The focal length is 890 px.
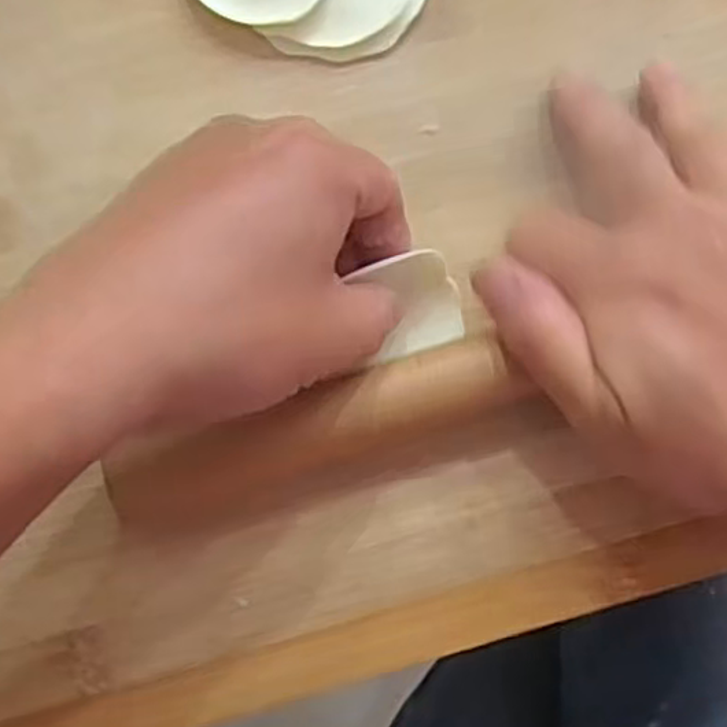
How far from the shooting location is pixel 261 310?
0.742 feet

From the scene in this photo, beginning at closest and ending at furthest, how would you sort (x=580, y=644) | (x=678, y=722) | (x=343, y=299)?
(x=343, y=299) < (x=678, y=722) < (x=580, y=644)

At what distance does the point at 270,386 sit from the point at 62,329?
0.175 feet

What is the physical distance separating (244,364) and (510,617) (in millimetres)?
140

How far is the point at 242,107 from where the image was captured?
1.122 ft

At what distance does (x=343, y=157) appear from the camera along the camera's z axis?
0.835ft

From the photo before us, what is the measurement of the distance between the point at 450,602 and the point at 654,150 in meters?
0.17

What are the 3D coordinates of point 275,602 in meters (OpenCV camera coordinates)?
(-0.030, 0.081, 0.294)

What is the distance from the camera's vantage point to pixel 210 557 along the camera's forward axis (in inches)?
11.64

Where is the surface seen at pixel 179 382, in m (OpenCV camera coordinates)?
(-0.044, 0.005, 0.213)

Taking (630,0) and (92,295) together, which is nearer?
(92,295)

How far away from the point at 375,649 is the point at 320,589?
0.090 ft

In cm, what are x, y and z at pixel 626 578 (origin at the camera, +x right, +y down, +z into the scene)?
(9.1, 7.5, 30.3)

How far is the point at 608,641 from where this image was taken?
1.452 feet

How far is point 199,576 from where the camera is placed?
295 millimetres

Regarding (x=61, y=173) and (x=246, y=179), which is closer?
(x=246, y=179)

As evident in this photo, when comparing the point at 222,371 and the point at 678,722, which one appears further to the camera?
the point at 678,722

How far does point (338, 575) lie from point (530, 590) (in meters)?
0.07

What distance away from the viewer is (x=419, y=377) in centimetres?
28.7

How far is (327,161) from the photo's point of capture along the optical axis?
0.817 ft

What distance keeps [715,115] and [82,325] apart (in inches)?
9.35

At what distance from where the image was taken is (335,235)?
0.809 feet

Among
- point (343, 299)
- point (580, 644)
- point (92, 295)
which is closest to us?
point (92, 295)
